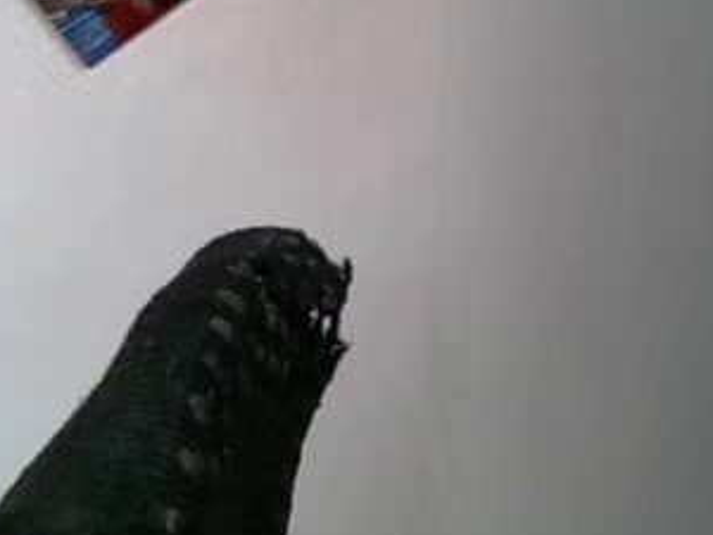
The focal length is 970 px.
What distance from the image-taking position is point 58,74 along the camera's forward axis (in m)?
0.895

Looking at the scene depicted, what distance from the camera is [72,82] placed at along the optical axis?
90.2cm

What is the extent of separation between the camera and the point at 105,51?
0.932 metres

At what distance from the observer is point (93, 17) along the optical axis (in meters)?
0.934
